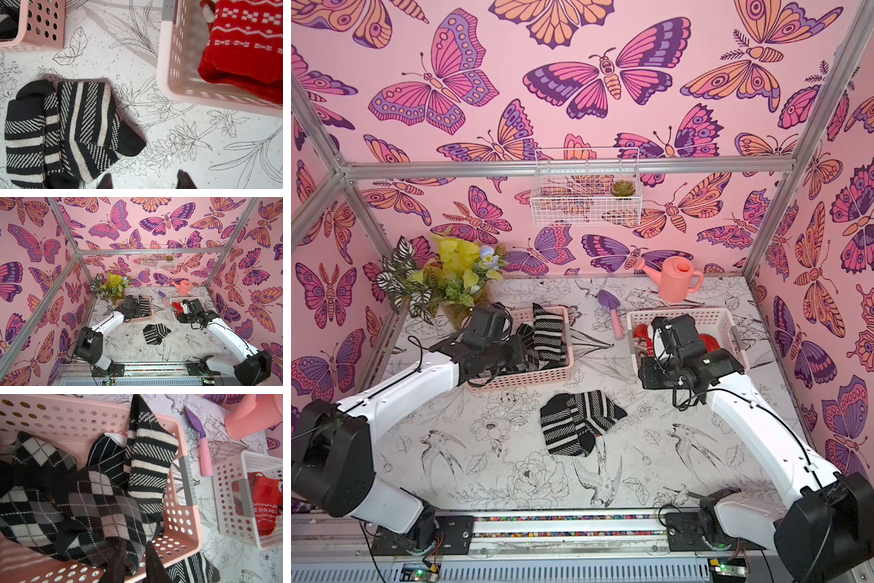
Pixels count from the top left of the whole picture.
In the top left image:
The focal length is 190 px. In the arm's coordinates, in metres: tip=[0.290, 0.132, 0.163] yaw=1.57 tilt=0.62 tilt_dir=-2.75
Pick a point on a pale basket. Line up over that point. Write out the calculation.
Pale basket: at (172, 74)
Where the gripper would land: (177, 131)
Offset right in the picture ~ 0.003 m
Offset up in the picture ~ 0.061 m
Picture right, in the arm's axes = (cos(yaw), sin(yaw)) = (cos(1.57), sin(1.57)) = (0.001, 1.000)
Picture up, in the arm's axes = (-sin(yaw), cos(yaw)) = (-1.000, 0.001)
Move = offset right * picture right + offset up * picture up = 0.003 * (0.001, 1.000) + 0.061 * (-1.000, 0.001) = (-0.061, 0.003) m
Goal = tip + move = (0.290, 0.132) + (-0.061, 0.003) = (0.229, 0.135) m
Distance to move = sqrt((-0.061)**2 + 0.003**2) = 0.061 m
Already lined up (within 0.02 m)? 0.061 >= 0.02, so no
